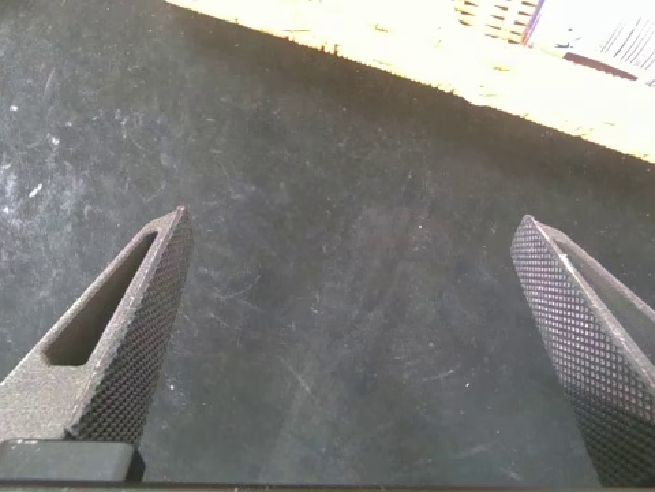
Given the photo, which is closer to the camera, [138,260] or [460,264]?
[138,260]

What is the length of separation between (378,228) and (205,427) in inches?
6.41

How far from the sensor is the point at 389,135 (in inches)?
9.85

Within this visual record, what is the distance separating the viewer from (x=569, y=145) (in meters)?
0.235

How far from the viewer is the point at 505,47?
0.174 metres

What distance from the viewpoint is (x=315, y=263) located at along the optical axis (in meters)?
0.259

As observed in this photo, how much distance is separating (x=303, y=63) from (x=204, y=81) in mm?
62

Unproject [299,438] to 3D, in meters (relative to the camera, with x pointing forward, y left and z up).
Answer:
(0.263, 0.017, -0.115)

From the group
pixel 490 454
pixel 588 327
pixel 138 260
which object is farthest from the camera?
pixel 490 454

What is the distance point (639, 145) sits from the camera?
8.50 inches

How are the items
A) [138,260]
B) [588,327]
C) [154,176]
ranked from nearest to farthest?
[588,327]
[138,260]
[154,176]

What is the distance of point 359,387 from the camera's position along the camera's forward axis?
0.257m

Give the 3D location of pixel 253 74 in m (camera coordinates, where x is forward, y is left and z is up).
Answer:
(0.262, 0.044, 0.101)

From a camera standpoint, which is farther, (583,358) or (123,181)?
(123,181)

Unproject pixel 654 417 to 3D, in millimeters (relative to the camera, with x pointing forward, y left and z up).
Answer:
(75, -55, -29)

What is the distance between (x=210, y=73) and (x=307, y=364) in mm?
183

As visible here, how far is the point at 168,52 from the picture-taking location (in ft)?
0.886

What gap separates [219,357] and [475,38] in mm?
217

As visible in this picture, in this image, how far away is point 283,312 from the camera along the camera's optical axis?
0.263 meters

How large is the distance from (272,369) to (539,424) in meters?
0.153

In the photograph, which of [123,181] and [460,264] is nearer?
[460,264]

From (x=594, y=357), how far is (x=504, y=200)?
162mm

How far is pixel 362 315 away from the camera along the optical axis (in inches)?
10.05
